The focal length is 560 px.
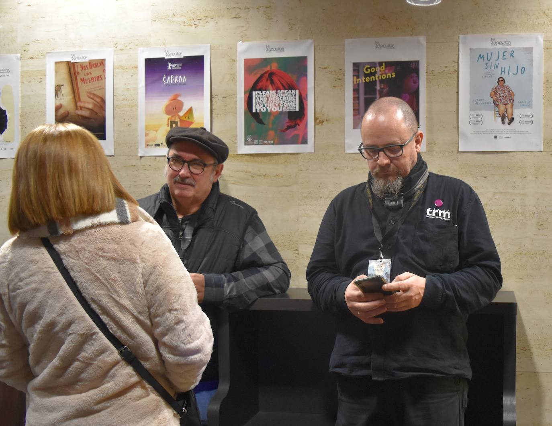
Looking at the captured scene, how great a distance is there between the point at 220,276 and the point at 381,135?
35.3 inches

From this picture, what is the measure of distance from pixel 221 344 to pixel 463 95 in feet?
5.41

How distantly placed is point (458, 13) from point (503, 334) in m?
1.53

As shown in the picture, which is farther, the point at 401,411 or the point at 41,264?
the point at 401,411

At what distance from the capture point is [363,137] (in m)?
2.14

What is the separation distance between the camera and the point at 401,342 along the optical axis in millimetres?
1969

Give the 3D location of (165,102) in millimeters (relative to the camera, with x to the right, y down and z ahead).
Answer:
(-593, -597, 3004)

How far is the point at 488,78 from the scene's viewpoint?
2.71m

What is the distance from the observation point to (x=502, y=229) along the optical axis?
8.87 ft

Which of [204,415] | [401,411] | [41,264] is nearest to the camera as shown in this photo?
[41,264]

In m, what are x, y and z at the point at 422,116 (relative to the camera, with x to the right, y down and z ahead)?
(0.72, -0.48, 2.74)

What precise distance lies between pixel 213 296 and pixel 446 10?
1778 millimetres

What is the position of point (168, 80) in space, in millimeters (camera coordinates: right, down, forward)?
(-574, -713, 2992)

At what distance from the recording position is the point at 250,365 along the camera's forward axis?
8.89 feet

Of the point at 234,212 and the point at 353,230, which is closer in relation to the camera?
the point at 353,230

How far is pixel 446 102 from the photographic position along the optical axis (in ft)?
9.00

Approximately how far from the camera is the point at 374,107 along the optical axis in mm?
2154

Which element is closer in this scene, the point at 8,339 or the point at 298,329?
the point at 8,339

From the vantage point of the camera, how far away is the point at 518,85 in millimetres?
2684

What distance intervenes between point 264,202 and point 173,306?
1.48 metres

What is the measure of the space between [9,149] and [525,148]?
2.76 meters

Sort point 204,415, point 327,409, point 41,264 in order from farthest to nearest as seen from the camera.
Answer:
point 327,409 > point 204,415 > point 41,264

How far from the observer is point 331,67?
112 inches
